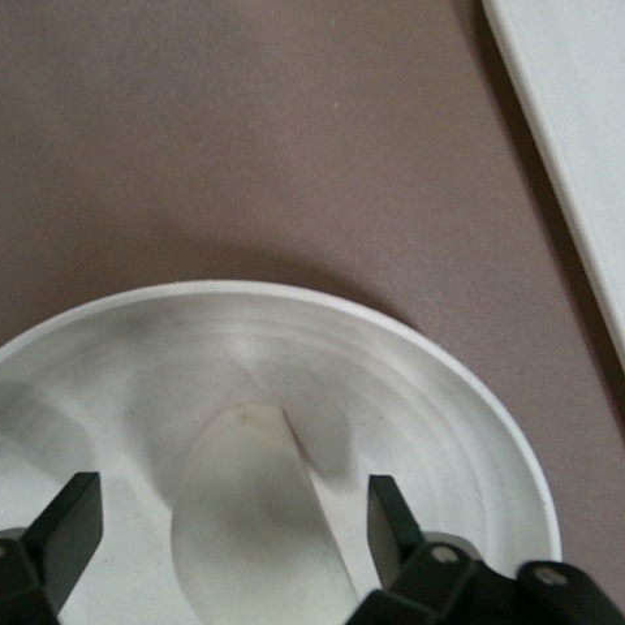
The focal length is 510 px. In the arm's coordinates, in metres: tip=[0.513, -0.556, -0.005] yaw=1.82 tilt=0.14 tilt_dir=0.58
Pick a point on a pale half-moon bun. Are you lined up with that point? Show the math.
Pale half-moon bun: at (250, 522)
Going straight down, the gripper lands at: (234, 508)
Offset right in the image ≈ 0.005 m
Offset up in the image ≈ 0.015 m (as if seen from straight overhead; perspective puts the point's pixel below the landing spot)
Image right, in the arm's axes = (cos(yaw), sin(yaw)) = (cos(1.82), sin(1.82)) = (-0.247, 0.969)
Image up, in the arm's axes = (-sin(yaw), cos(yaw)) = (-0.969, -0.247)
Move = offset right × image right + offset up × image up = 0.005 × (-0.247, 0.969) + 0.015 × (-0.969, -0.247) = (-0.016, 0.001) m
Goal = tip + move = (0.513, -0.556) + (-0.016, 0.001) = (0.497, -0.555) m
Length of the move = √((-0.016)² + 0.001²) = 0.016 m
Lined up (within 0.02 m)? 0.016 < 0.02, so yes
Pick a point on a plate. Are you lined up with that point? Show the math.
Plate: at (172, 339)
Going straight down, the gripper lands at: (234, 508)
Offset right in the image ≈ -0.016 m
Offset up in the image ≈ 0.059 m
Image right, in the arm's axes = (cos(yaw), sin(yaw)) = (cos(1.82), sin(1.82)) = (-0.247, 0.969)
Image up, in the arm's axes = (-sin(yaw), cos(yaw)) = (-0.969, -0.247)
Move = offset right × image right + offset up × image up = -0.016 × (-0.247, 0.969) + 0.059 × (-0.969, -0.247) = (-0.053, -0.030) m
Goal = tip + move = (0.513, -0.556) + (-0.053, -0.030) = (0.460, -0.586) m
Length of the move = √((-0.053)² + (-0.030)²) = 0.061 m
Lined up (within 0.02 m)? 0.061 ≥ 0.02, so no
